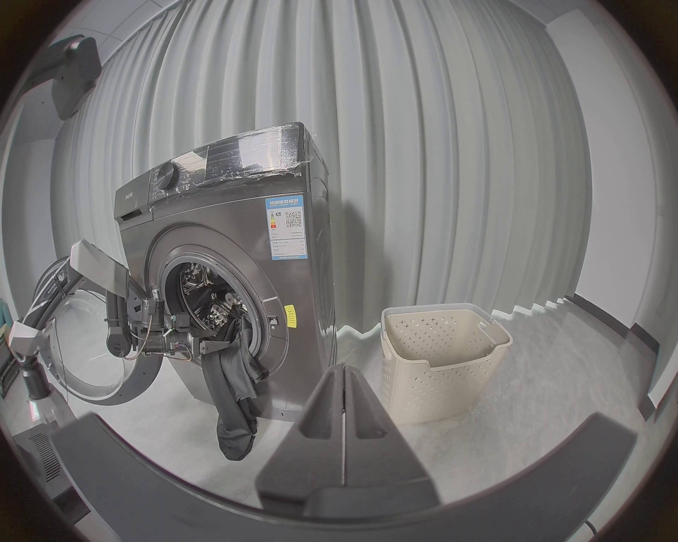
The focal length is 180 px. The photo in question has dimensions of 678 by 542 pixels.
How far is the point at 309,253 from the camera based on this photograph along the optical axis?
1.060ft

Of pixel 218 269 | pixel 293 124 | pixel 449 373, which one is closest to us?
pixel 293 124

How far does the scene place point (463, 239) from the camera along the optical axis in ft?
2.83

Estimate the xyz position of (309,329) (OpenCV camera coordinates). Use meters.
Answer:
(-0.062, 0.124, 0.380)

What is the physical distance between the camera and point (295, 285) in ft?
1.13

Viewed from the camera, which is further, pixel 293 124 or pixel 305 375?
pixel 305 375

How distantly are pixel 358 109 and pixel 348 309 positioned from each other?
3.303 ft

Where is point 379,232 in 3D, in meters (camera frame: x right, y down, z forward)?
(0.197, -0.188, 0.882)

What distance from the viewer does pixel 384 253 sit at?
0.95m

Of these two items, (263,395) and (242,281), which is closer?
(242,281)

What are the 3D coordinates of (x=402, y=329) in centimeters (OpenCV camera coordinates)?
(23.8, 22.2, 65.3)

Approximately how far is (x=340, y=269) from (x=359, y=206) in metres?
0.33

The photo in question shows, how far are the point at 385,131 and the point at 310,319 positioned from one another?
869mm

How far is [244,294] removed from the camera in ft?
1.20

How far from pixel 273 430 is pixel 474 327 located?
0.83m

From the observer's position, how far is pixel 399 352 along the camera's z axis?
2.245 feet

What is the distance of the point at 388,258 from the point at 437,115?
761 millimetres

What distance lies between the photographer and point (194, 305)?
0.56m

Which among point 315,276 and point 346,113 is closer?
point 315,276

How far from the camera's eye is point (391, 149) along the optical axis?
0.75 m

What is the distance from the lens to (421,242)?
88.2 cm

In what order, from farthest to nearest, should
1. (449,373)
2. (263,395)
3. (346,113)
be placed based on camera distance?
(346,113) → (263,395) → (449,373)

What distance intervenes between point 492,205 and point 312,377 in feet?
3.83
